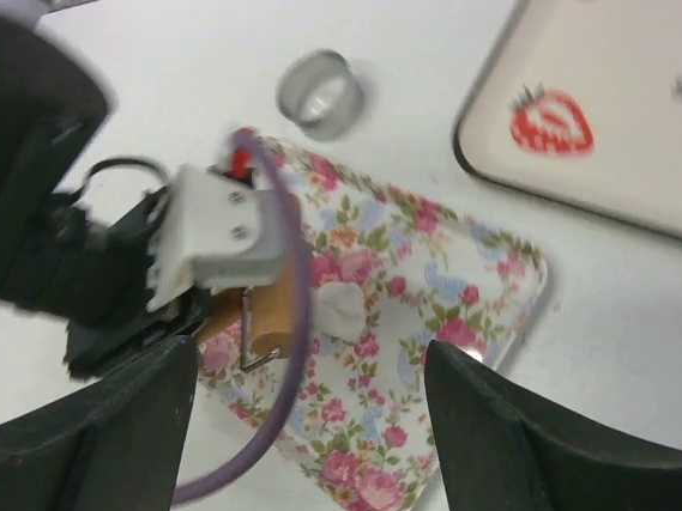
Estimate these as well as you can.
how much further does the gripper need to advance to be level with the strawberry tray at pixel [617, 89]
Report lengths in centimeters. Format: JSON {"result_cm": 23.8}
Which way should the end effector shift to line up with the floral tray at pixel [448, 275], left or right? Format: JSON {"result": "right"}
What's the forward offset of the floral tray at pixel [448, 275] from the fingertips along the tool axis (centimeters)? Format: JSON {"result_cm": 16.0}
